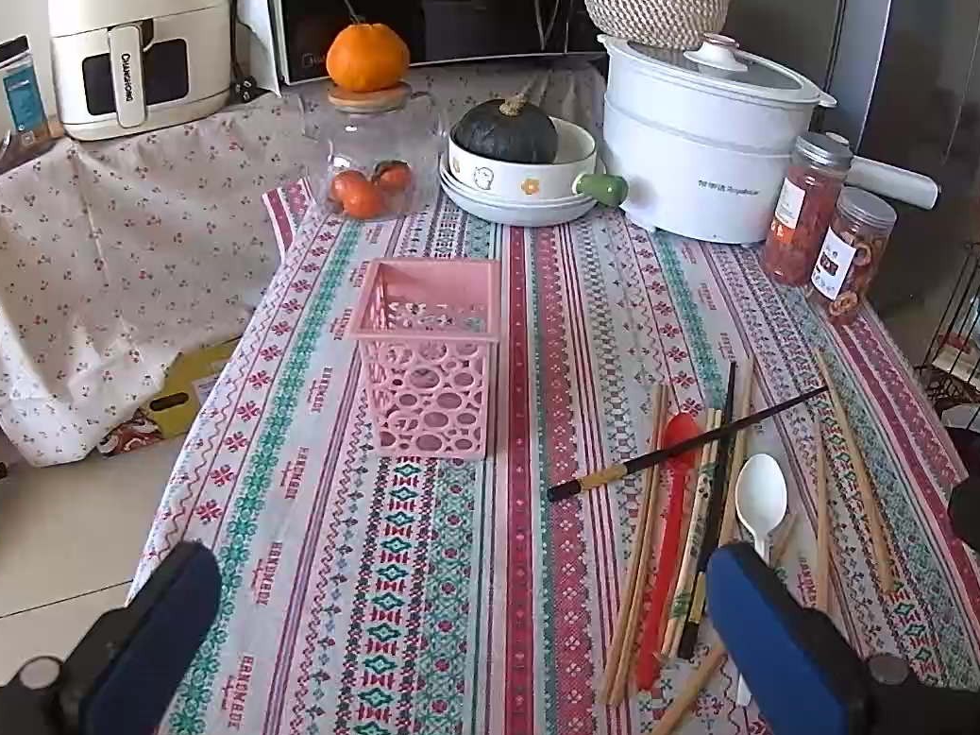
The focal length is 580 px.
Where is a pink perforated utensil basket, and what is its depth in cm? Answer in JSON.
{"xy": [441, 391], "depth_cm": 31.5}
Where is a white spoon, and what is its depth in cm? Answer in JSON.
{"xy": [761, 498], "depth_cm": 31.4}
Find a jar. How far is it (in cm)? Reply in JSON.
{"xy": [819, 157], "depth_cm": 41.1}
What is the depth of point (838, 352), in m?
0.430
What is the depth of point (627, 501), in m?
0.329
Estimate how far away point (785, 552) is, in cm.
29.5
